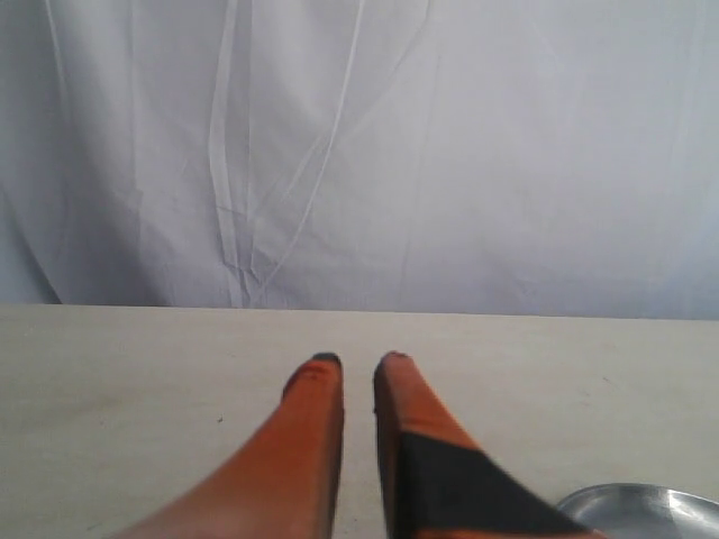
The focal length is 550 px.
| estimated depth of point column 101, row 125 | 21.2 inches |
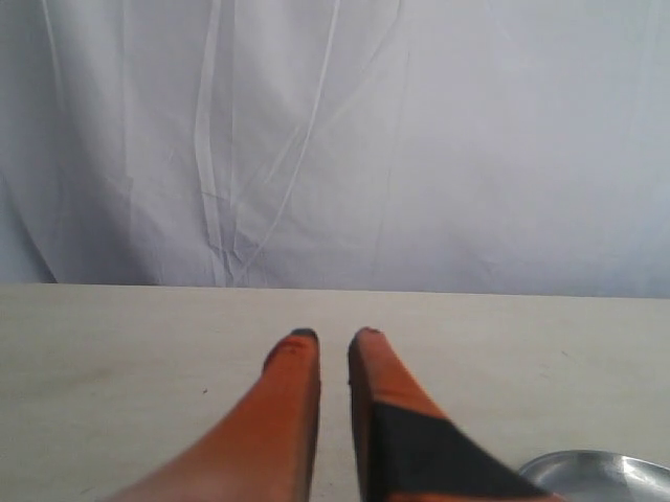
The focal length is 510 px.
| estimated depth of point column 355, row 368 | 4.3 inches |
